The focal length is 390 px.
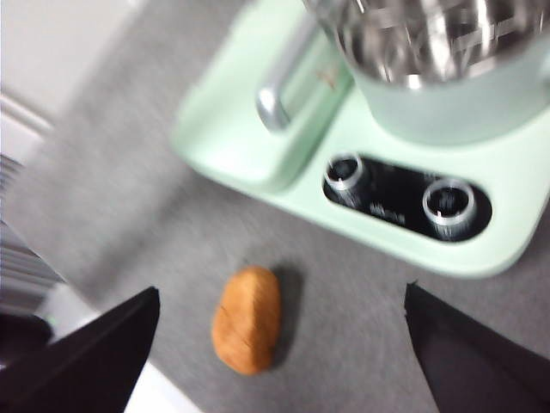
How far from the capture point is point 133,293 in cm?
47.6

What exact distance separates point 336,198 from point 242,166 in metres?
0.092

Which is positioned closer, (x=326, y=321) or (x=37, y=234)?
(x=326, y=321)

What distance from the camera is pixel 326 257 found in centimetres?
37.4

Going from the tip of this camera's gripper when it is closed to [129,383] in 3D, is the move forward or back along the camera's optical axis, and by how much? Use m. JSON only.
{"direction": "back", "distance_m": 0.020}

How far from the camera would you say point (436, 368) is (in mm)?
102

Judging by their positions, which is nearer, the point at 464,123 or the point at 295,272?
the point at 464,123

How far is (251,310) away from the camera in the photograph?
1.097 feet

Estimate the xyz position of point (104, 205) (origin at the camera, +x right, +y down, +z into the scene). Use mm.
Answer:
(-265, 0, 581)

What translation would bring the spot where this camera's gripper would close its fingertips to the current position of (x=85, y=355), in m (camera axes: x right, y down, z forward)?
(-0.043, 0.003, -0.039)

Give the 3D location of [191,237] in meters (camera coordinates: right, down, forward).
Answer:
(-0.110, 0.038, 0.470)

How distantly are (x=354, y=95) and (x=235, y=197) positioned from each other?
7.19 inches

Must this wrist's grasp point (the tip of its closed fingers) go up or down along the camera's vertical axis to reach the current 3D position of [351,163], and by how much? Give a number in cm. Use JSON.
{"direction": "up", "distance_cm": 6.4}

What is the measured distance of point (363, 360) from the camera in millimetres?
320

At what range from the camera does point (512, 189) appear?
268 millimetres

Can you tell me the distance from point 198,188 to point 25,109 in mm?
1169

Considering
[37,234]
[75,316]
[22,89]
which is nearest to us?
[75,316]

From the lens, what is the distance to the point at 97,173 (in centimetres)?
62.3

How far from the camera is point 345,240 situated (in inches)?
14.65

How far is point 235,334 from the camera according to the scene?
333 millimetres

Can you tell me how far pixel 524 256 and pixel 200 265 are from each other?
0.317 m

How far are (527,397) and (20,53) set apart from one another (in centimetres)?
158.1

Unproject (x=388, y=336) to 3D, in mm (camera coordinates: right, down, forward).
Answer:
(88, 108, 319)

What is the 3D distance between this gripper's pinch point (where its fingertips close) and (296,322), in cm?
25.2

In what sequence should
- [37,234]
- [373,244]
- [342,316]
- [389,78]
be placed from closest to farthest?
[389,78]
[373,244]
[342,316]
[37,234]

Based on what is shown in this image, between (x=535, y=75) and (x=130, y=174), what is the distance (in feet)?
1.694
